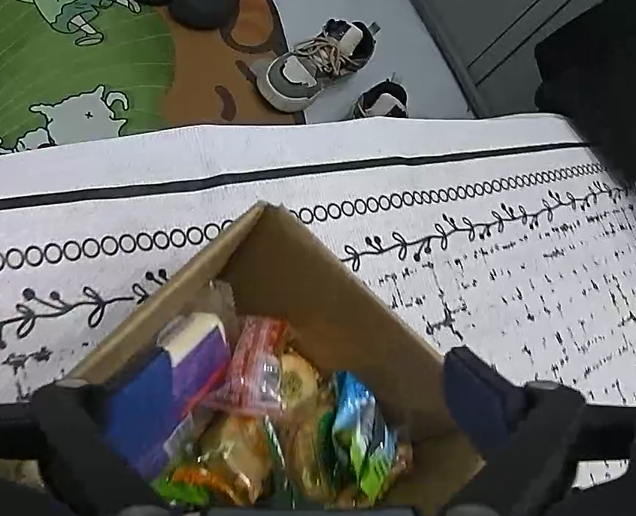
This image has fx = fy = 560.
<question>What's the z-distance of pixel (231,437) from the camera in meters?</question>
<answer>0.243</answer>
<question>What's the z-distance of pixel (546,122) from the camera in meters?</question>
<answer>0.542</answer>
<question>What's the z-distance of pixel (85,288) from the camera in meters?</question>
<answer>0.273</answer>
